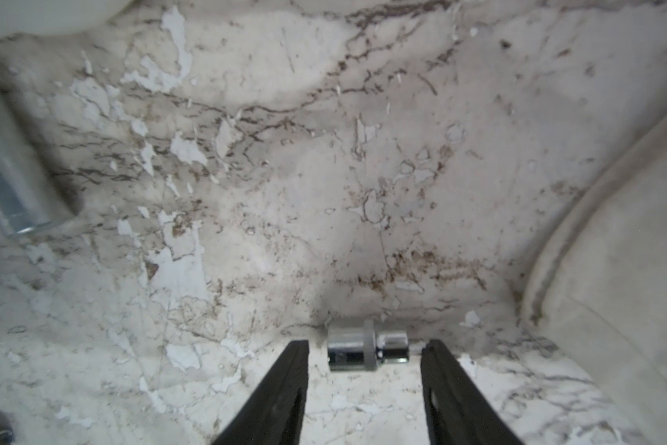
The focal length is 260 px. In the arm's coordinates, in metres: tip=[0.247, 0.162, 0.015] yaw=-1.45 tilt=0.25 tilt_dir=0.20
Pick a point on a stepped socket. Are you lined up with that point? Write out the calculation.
Stepped socket: at (365, 352)
Spot straight below the gripper: (359, 359)
Error right in the picture ≈ 0.001 m
Error up in the picture ≈ 0.004 m
Picture right, in the arm's axes = (cos(yaw), sin(yaw)) = (cos(-1.45), sin(-1.45)) = (0.121, -0.993)
Picture up, in the arm's axes = (-sin(yaw), cos(yaw)) = (0.993, 0.121)
Move = error right · picture right + error up · picture up = 0.001 · (0.121, -0.993) + 0.004 · (0.993, 0.121) = (0.004, -0.001) m
Goal = tip + move = (0.247, 0.162) + (0.004, -0.001) = (0.251, 0.161) m
Length of the move = √(0.004² + (-0.001)²) = 0.004 m
Lined up (within 0.02 m)? 0.004 < 0.02, so yes
